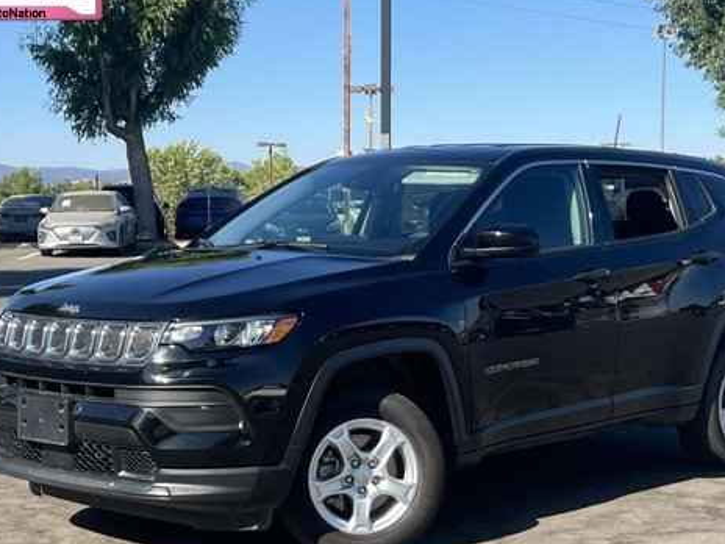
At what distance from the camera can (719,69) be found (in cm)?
2786

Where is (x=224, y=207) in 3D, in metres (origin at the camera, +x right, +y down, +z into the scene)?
(-3.87, -1.81, 36.43)

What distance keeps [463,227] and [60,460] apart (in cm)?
203

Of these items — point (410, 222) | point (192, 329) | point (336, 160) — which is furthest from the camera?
point (336, 160)

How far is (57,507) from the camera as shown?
6.35 meters

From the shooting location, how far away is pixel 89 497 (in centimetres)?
522

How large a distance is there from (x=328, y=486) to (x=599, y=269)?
187 cm

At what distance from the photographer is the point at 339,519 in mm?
5368

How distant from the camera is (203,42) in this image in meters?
33.6

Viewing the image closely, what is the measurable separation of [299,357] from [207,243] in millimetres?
1780

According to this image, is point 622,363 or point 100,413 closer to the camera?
point 100,413

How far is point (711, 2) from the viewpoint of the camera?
28.4 m

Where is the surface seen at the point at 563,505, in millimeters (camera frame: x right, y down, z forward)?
(1002, 1166, 6436)

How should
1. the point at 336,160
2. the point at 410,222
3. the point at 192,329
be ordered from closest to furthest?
the point at 192,329
the point at 410,222
the point at 336,160

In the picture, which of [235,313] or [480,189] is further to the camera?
[480,189]

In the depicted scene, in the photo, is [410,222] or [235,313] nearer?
[235,313]

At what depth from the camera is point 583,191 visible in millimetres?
6539

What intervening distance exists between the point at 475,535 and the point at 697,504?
1317 millimetres

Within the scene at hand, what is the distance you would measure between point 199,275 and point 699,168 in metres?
3.35

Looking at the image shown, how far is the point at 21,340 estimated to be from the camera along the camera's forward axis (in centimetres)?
546

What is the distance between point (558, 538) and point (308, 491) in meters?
1.26

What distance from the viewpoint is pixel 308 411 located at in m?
5.11

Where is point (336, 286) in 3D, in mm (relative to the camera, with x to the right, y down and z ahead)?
(-105, 61, 5283)
